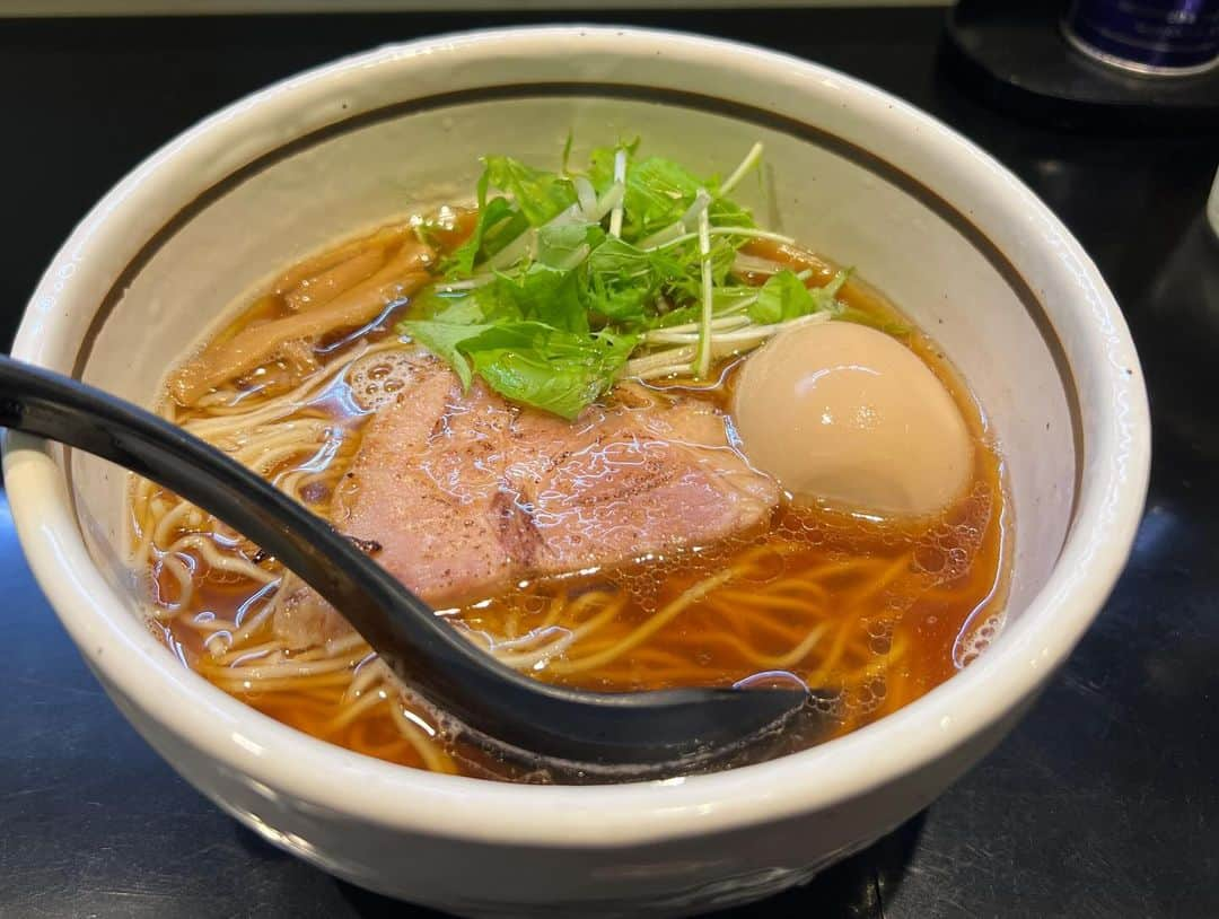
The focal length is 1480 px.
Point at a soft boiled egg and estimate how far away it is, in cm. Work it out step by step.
Position in the image: (852, 422)
Opposite edges: (743, 368), (970, 475)
Apparent size = √((970 - 743)² + (475 - 368)²) = 251 px
Real size ≈ 4.8 cm
Depth = focal length · real size / apparent size = 1480 · 4.8 / 251 = 28.3 cm
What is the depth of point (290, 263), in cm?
32.2
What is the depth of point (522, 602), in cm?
27.0
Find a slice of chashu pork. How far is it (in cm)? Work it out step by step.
Position in the image: (527, 491)
Opposite edges: (286, 583), (768, 476)
Apparent size = √((768 - 286)² + (583 - 476)²) = 494 px
Real size ≈ 9.5 cm
Depth = focal length · real size / apparent size = 1480 · 9.5 / 494 = 28.5 cm
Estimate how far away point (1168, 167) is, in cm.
41.1
